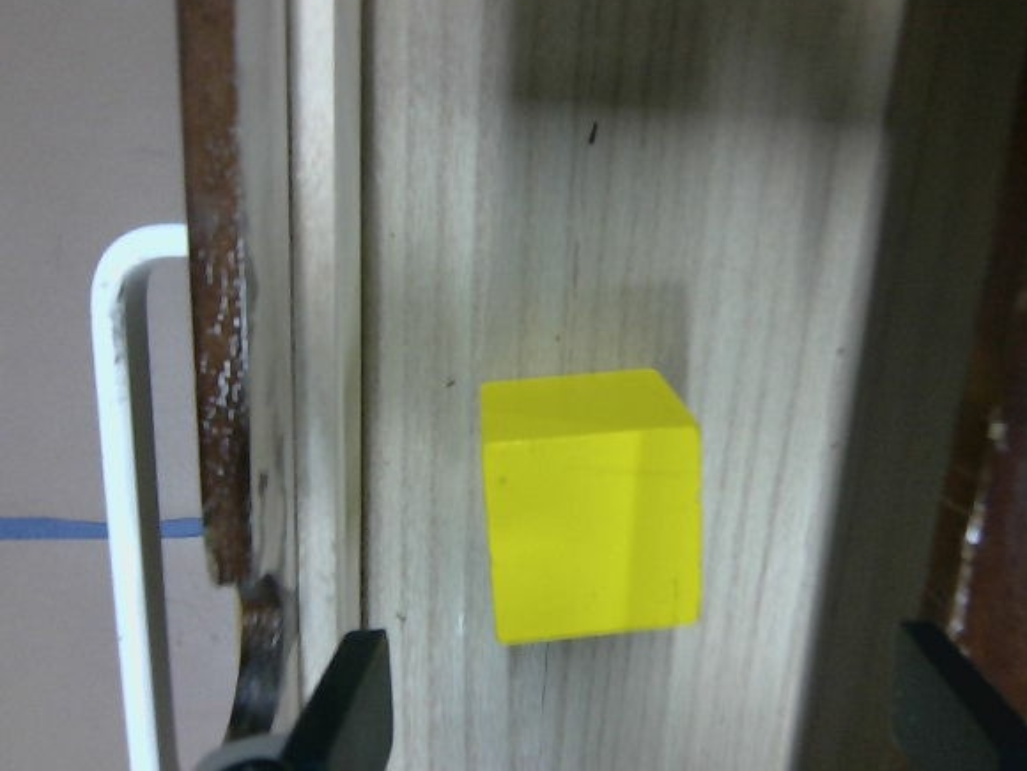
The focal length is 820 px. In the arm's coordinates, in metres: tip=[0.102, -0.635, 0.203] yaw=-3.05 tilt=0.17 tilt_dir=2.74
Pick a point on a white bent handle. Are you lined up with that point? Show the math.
White bent handle: at (119, 337)
Spot straight below the gripper: (606, 575)
Gap right in the image ≈ -0.105 m
Gap up in the image ≈ 0.058 m
Image right, in the arm's axes = (cos(yaw), sin(yaw)) = (cos(-3.05), sin(-3.05)) = (-0.996, -0.091)
Image up, in the arm's axes = (-sin(yaw), cos(yaw)) = (0.091, -0.996)
Move = gap right * image right + gap up * image up = -0.105 * (-0.996, -0.091) + 0.058 * (0.091, -0.996) = (0.110, -0.048) m
Goal = tip + move = (0.102, -0.635) + (0.110, -0.048) = (0.212, -0.683) m
Distance to move = sqrt(0.110^2 + (-0.048)^2) = 0.120 m
Lined up (within 0.02 m)? 0.120 >= 0.02, so no
